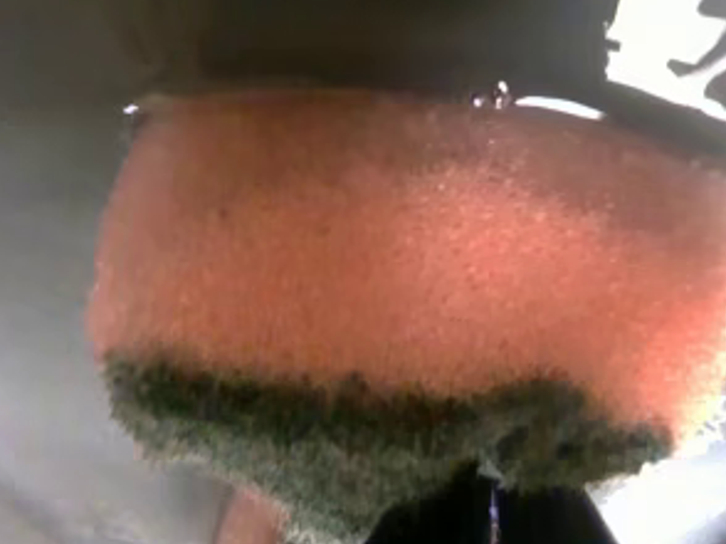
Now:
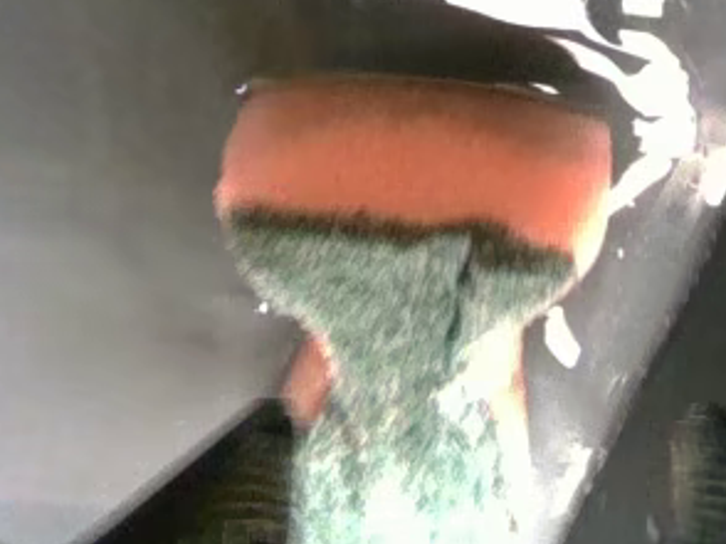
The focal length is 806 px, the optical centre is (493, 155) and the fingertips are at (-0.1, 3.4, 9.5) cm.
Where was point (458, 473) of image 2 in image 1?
out of view
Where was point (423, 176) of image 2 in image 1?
[453, 298]
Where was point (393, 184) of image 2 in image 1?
[403, 315]
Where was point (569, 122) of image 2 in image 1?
[685, 174]
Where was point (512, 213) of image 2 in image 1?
[596, 370]
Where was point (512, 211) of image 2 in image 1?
[596, 365]
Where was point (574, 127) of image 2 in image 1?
[692, 184]
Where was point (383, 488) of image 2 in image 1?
out of view
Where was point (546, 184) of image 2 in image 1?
[649, 307]
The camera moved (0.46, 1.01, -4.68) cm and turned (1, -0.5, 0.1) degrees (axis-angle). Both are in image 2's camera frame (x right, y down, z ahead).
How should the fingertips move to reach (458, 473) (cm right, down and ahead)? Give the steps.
In image 1: out of view, so can't triangulate
Estimated depth ≈ 12.0 cm
Right of the camera = (x - centre x) * depth / focal length = (458 - 493) * 12.0 / 806 = -0.5 cm
Down from the camera = (y - centre y) * depth / focal length = (473 - 155) * 12.0 / 806 = 4.7 cm
Offset = (right, down, depth) - fingertips = (-0.5, 4.7, 12.0) - (-0.1, 3.4, 9.5) = (-0.4, 1.3, 2.5) cm
Between the fingers? no
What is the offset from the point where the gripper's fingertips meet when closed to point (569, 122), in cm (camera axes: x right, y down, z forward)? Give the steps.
In image 1: (685, 174)
Lens distortion: small
With the camera's turn undone = (685, 174) rotated by (-1, 0.5, -0.1) degrees = (693, 188)
Disparity in x = 693 - 569 = 124 px
Pixels from centre = 693 - 493 = 200 px
Depth = (focal length * move right - pixels from centre * move ahead) / disparity = (806 * 0.46 - 200 * (-4.68)) / 124 = (370.76 - (-936)) / 124 = 1306.76 / 124 = 10.5 cm
Right of the camera = (x - centre x) * depth / focal length = (569 - 493) * 10.5 / 806 = 1.0 cm
Down from the camera = (y - centre y) * depth / focal length = (122 - 155) * 10.5 / 806 = -0.4 cm
Offset = (right, down, depth) - fingertips = (1.0, -0.4, 10.5) - (-0.1, 3.4, 9.5) = (1.1, -3.8, 1.0) cm
Between the fingers? no
